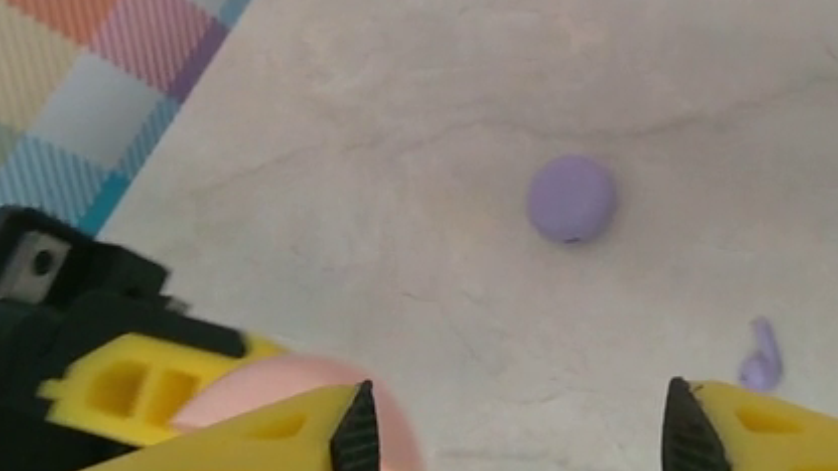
**For the tiny purple earbud at x=760, y=353 to have a smaller x coordinate than the round purple disc at x=571, y=198, which way must the x-axis increase across the image: right or left?**
Left.

**In top-left-origin pixel coordinates, would checking whether the y of the round purple disc at x=571, y=198 exceeds the y of the tiny purple earbud at x=760, y=353 return true?**
No.

**To slide the tiny purple earbud at x=760, y=353 away from the round purple disc at x=571, y=198, which way should I push it, left or right, from the camera's view?**
Right.

